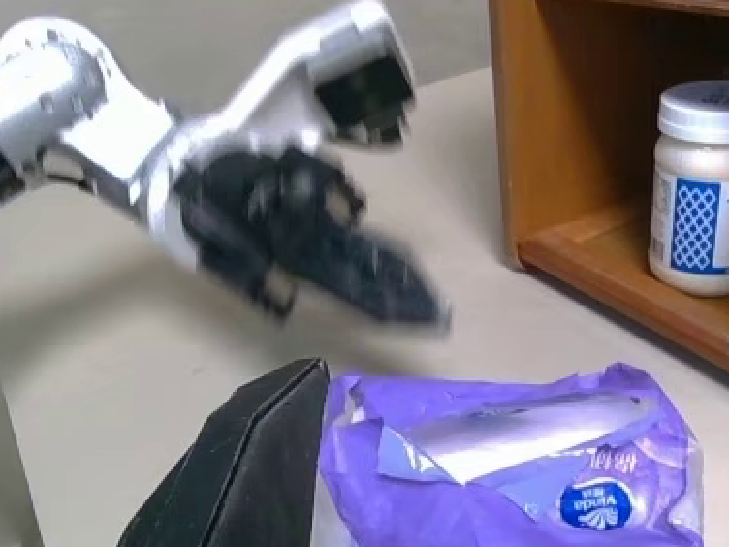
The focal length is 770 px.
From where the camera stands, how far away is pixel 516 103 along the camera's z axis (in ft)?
1.31

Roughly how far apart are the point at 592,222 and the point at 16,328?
33.9 cm

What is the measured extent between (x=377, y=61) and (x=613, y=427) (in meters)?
0.17

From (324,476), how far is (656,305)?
199 mm

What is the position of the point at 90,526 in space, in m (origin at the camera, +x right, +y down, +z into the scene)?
(-0.104, 0.097, 0.295)

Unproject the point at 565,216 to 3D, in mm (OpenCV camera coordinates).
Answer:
(119, -33, 442)

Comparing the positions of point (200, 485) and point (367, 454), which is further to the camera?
point (367, 454)

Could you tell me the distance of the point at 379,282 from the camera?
0.875ft

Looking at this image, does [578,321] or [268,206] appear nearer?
[268,206]

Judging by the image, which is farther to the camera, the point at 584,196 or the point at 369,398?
the point at 584,196

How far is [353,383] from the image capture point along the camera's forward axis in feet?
0.86

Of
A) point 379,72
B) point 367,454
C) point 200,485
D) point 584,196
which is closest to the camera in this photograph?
point 200,485

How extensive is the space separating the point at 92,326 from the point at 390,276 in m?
0.24

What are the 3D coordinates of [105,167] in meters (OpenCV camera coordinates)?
(-0.102, -0.042, 0.318)

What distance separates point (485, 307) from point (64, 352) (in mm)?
228

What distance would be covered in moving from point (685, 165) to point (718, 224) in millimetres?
31

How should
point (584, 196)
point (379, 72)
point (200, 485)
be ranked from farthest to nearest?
point (584, 196) > point (379, 72) > point (200, 485)

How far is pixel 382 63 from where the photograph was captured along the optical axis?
1.005 feet

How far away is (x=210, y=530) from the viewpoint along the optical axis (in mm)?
71

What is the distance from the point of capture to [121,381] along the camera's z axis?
1.280ft

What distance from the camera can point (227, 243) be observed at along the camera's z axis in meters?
0.29

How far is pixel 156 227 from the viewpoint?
1.004 feet

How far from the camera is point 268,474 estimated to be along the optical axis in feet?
0.28
